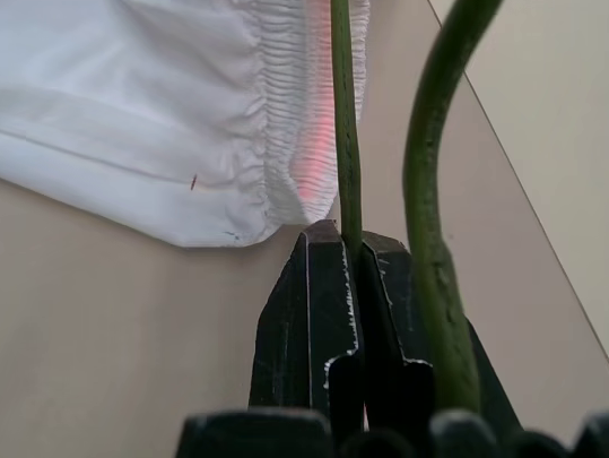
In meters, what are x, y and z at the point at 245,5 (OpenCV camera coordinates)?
(-0.018, -0.067, 0.130)

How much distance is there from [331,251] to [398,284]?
0.01m

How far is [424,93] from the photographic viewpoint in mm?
60

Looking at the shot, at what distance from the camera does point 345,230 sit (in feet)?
0.27

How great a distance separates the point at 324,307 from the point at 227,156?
0.312ft

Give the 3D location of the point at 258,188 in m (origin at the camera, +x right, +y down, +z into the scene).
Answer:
(-0.015, -0.013, 0.145)

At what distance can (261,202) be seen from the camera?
145 millimetres

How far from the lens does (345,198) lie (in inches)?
3.24

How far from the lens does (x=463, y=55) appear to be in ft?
0.20

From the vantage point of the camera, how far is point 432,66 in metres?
0.06

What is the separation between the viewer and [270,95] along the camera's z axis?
0.14 m

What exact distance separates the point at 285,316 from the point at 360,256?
1.8 centimetres

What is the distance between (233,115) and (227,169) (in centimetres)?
1.7

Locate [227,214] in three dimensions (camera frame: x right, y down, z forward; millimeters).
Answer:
(-25, -5, 147)

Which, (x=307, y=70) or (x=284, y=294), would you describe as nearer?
(x=284, y=294)

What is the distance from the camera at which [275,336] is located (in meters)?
0.06

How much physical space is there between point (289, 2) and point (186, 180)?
0.06m

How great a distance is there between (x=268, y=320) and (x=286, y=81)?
0.09 metres

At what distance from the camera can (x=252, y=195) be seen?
146 millimetres
